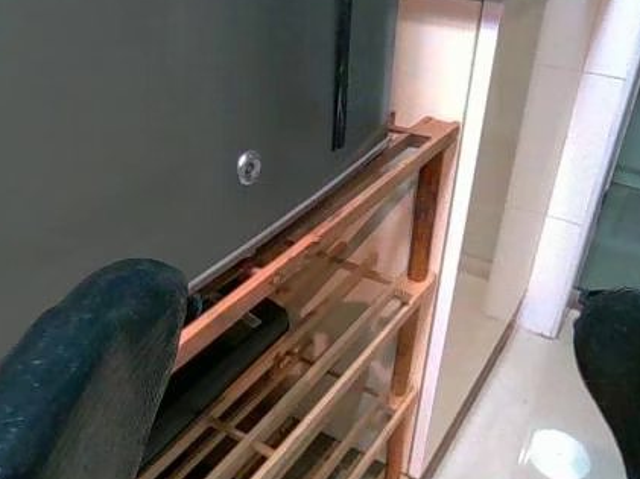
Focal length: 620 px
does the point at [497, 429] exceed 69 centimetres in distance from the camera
Yes
